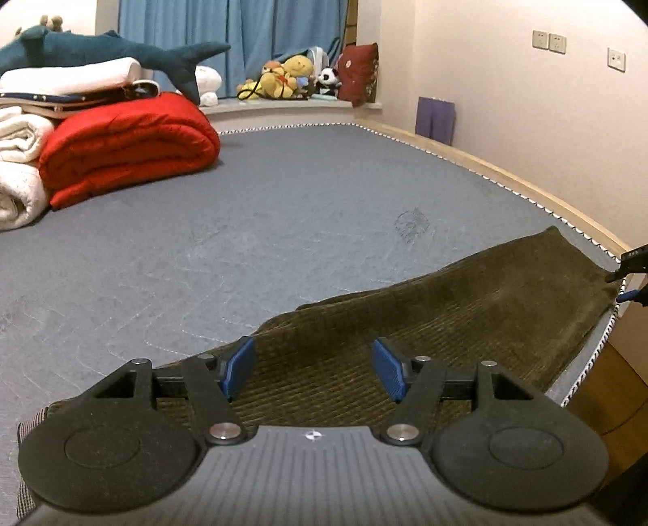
When point column 308, row 101 and point column 519, row 359 are compared by distance to the camera, the closer is point column 519, row 359.
By my estimate, point column 241, row 40 is 164.4cm from the camera.
In the depth comparison of point column 188, row 60 and point column 351, row 479, the closer one is point column 351, row 479.
The depth at point column 190, row 513 is 3.7cm.
The z-distance from the camera to point column 481, row 42 is 109.5cm.
Straight-line distance, point column 308, row 101 to point column 519, row 359: 162.9cm.
